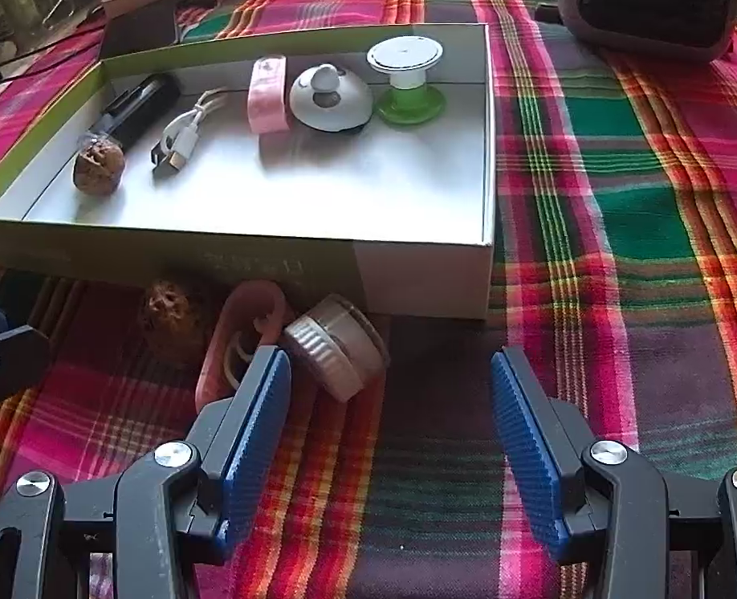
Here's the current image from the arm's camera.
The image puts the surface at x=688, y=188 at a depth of 17 cm.
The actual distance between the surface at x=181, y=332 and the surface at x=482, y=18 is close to 28 cm.
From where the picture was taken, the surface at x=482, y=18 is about 29 cm away.
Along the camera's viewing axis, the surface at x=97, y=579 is 12 cm out.
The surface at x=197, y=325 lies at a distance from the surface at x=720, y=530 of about 14 cm.
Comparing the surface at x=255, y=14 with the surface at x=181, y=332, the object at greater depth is the surface at x=255, y=14.
